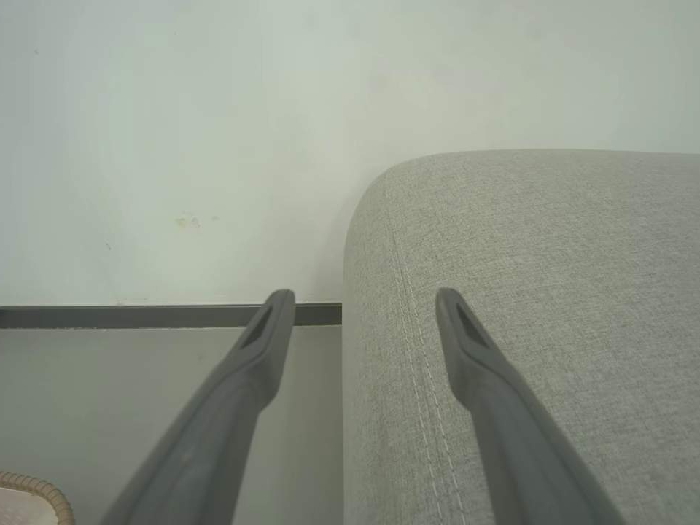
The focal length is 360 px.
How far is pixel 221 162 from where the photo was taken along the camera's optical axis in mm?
473

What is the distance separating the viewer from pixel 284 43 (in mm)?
397

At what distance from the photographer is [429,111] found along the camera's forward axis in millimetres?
426

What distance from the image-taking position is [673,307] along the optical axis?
0.498 feet

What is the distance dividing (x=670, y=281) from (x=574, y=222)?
6.8 cm

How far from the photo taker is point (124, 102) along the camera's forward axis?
17.19 inches

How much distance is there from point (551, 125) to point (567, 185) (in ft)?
0.695

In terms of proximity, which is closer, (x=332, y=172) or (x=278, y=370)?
(x=278, y=370)

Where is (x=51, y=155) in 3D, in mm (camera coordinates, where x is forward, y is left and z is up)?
(475, 376, 135)

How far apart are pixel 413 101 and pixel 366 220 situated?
0.607 feet

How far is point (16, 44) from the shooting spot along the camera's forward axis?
406 millimetres

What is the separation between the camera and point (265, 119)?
441 mm

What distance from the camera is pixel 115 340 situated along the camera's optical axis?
0.619 meters

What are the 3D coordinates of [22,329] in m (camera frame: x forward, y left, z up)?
(0.640, 0.573, -0.118)

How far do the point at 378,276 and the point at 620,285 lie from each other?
0.474ft

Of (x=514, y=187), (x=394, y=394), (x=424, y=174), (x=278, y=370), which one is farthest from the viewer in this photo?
(x=424, y=174)

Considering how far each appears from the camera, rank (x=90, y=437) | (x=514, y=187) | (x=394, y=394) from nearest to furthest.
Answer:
(x=394, y=394) → (x=514, y=187) → (x=90, y=437)

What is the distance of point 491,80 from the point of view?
40.4 cm

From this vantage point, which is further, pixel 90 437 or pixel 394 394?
pixel 90 437

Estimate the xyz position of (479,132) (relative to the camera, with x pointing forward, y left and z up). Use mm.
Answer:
(436, -161, 161)

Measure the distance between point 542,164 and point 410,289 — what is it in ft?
0.642

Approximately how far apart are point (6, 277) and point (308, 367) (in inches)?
19.79

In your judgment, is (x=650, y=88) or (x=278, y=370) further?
(x=650, y=88)
